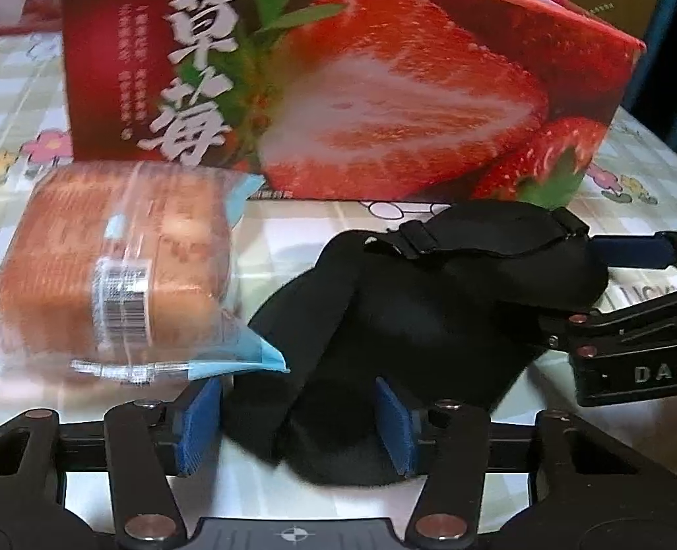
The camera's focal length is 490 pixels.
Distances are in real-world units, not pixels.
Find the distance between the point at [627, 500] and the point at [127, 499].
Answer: 3.0 inches
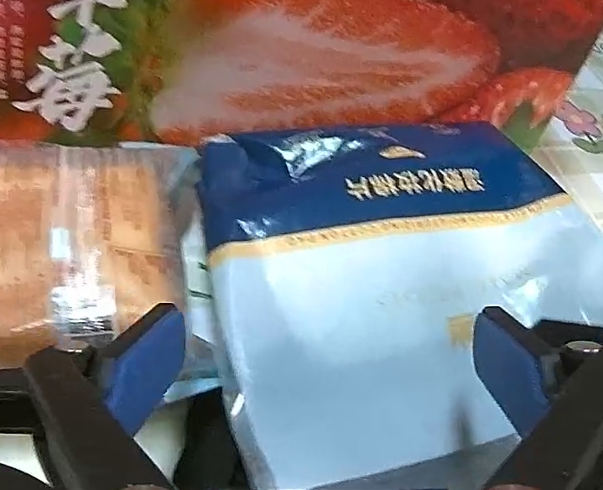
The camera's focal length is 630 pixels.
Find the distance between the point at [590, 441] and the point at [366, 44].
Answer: 7.9 inches
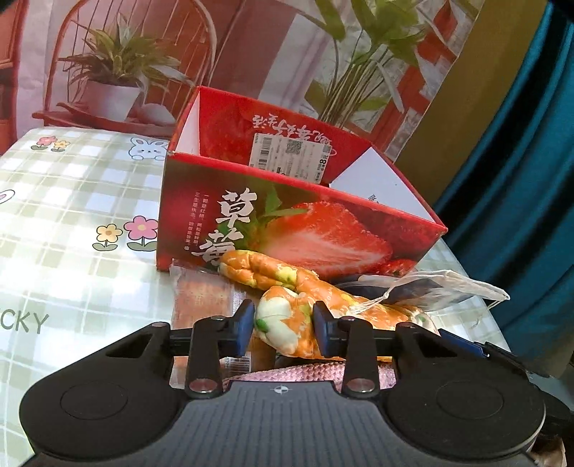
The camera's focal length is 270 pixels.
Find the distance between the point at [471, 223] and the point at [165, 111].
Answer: 33.1 inches
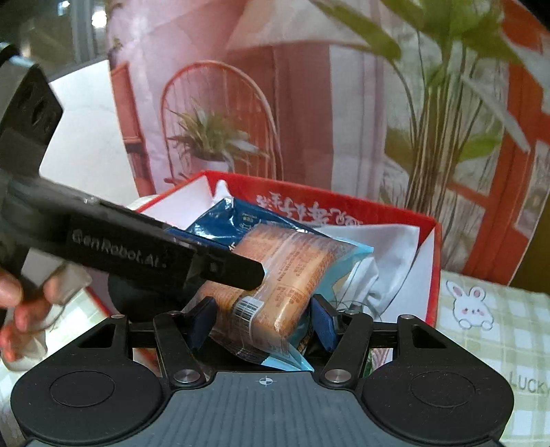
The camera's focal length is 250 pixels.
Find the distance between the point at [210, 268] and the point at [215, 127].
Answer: 21.2 inches
